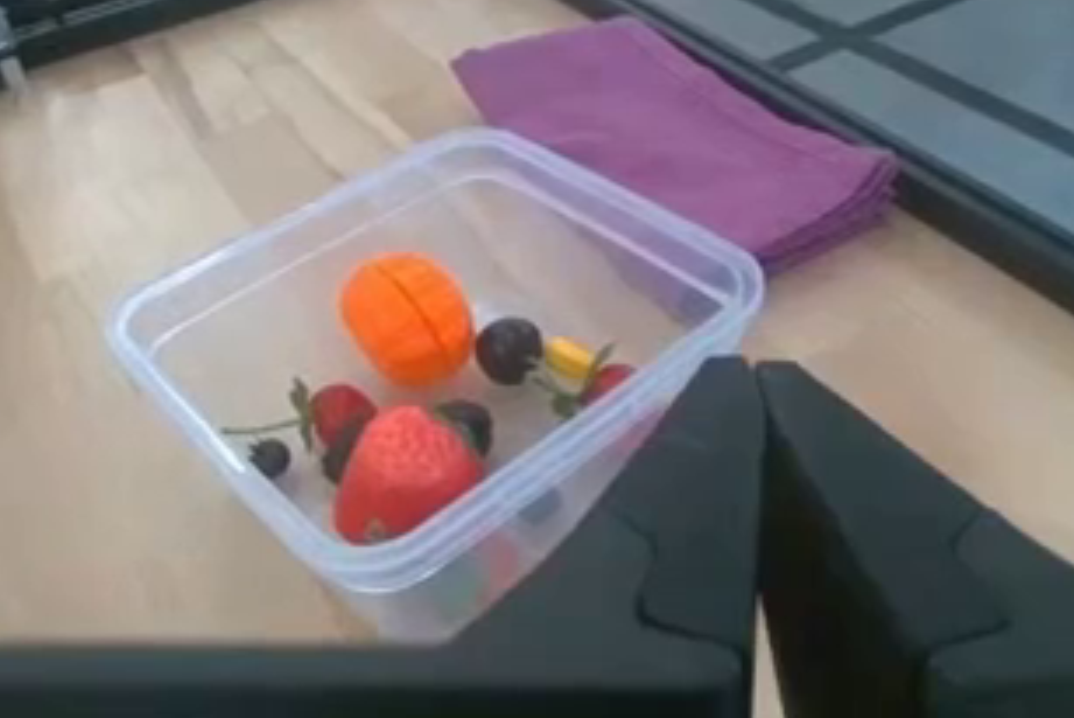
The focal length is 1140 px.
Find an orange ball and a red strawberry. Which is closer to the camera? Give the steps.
Orange ball: at (404, 309), depth: about 41.1 cm
Red strawberry: at (414, 467), depth: about 34.7 cm
Depths: 34.7 < 41.1
Closer to the camera: red strawberry
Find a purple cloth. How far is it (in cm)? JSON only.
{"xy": [592, 85], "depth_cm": 59.6}
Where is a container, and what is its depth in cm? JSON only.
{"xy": [568, 253], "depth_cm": 44.6}
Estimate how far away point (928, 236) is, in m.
0.492
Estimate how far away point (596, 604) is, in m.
0.061
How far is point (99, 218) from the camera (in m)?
0.556
